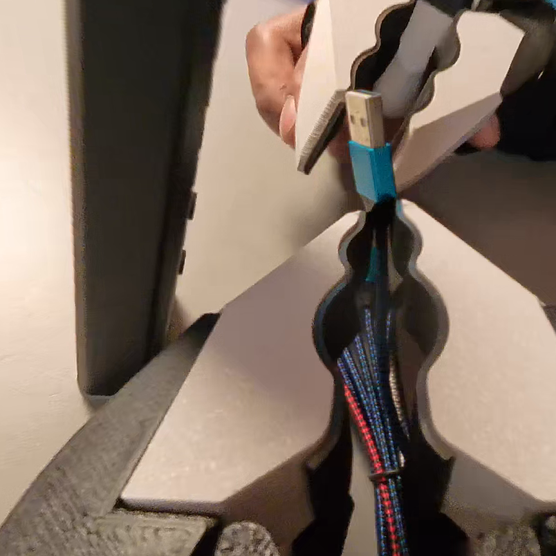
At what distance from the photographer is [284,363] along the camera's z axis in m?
0.09

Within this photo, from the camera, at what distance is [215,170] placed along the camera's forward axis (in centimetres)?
26.5

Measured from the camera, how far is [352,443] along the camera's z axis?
0.19m

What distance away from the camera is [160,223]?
0.12 m

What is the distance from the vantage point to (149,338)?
0.16 m

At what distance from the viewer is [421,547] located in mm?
162

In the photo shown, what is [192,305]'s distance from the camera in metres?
0.21

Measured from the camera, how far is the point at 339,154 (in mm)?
265

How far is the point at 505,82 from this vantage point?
167 mm
